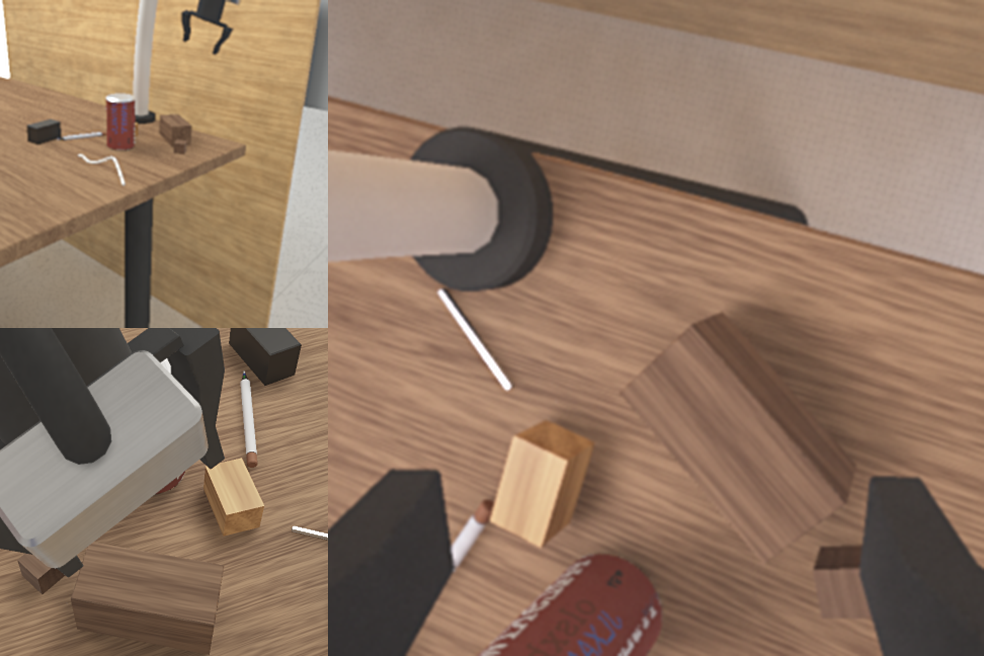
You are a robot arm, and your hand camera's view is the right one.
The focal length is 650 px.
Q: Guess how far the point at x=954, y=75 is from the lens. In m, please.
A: About 1.01 m from the camera.
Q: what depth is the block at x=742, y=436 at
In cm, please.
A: That's 29 cm.
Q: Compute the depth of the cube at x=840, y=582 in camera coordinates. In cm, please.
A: About 31 cm.
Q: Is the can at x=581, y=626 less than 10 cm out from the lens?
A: No
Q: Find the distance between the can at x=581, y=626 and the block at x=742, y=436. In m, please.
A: The distance is about 0.12 m.
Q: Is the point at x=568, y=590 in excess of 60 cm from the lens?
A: No
